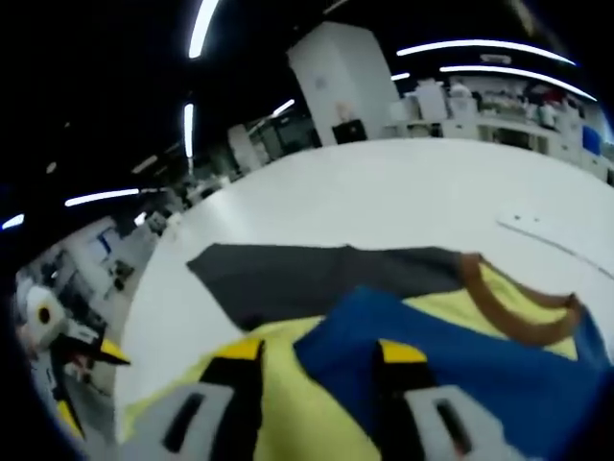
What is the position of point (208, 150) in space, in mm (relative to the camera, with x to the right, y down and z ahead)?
(-2737, -2482, 4200)

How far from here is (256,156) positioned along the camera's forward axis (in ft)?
16.223

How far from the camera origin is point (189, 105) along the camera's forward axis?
250.8 centimetres

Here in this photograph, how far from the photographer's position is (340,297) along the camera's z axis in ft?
0.583

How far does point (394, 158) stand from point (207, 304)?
586 millimetres

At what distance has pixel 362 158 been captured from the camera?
2.073 feet

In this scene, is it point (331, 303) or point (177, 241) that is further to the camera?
point (177, 241)

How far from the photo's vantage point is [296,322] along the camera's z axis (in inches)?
6.51

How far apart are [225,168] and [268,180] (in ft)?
15.265

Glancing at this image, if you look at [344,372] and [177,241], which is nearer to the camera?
[344,372]

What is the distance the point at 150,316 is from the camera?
0.260m

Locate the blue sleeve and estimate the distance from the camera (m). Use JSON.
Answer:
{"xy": [460, 370], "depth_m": 0.084}

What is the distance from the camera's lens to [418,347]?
0.111 m

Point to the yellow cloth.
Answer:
(288, 423)

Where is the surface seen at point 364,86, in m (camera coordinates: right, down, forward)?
(0.625, -2.065, 1.931)

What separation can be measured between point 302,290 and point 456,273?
0.149 m

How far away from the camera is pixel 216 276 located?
289mm

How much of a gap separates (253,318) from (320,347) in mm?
78

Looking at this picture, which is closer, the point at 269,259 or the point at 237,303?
the point at 237,303
